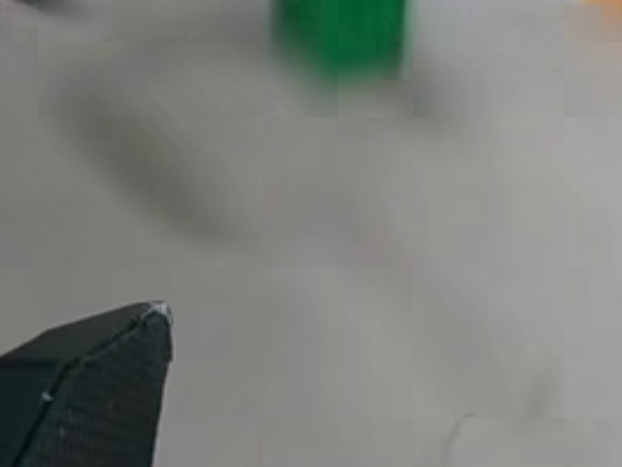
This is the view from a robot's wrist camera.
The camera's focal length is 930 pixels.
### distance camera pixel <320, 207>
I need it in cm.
Estimated at 23.4 cm.

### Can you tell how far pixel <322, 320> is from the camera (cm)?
20.8 cm or so.

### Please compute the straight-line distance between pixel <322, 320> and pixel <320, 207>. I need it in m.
Roughly 0.036 m.

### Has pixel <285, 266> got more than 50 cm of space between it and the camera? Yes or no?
No

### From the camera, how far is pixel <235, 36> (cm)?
Somewhere near 28.3 cm.

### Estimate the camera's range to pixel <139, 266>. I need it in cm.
Looks like 21.9 cm.

